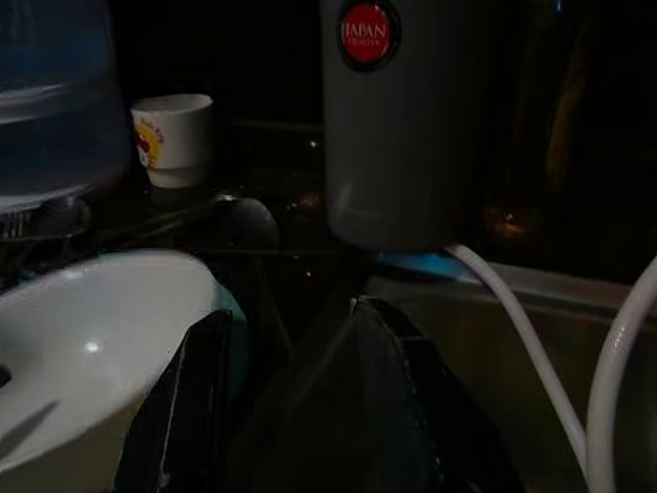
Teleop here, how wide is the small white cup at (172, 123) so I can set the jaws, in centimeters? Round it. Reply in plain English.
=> To grasp the small white cup at (172, 123), the gripper must open about 8 centimeters.
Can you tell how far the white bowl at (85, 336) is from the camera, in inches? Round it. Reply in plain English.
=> The white bowl at (85, 336) has a depth from the camera of 11 inches.
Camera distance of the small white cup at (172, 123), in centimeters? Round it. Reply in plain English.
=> The small white cup at (172, 123) lies at roughly 53 centimeters from the camera.
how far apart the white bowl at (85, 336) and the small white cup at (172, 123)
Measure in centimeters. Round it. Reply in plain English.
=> A string stretched from the white bowl at (85, 336) to the small white cup at (172, 123) would measure 29 centimeters.
